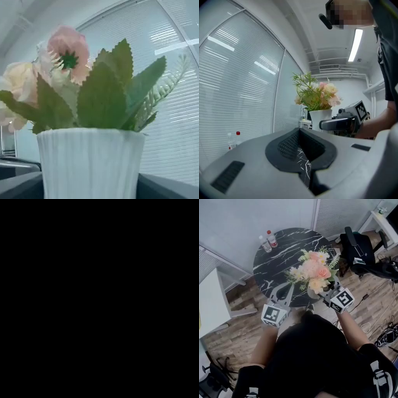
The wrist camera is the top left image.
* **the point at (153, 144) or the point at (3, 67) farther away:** the point at (3, 67)
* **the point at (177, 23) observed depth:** 29.4 inches
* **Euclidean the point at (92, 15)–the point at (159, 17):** 27.7 inches
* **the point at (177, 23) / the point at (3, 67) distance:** 132.7 inches
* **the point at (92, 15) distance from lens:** 46.4 inches
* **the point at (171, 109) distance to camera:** 27.1 inches
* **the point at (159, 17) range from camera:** 33.6 inches
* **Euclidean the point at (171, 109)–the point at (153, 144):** 9.9 inches
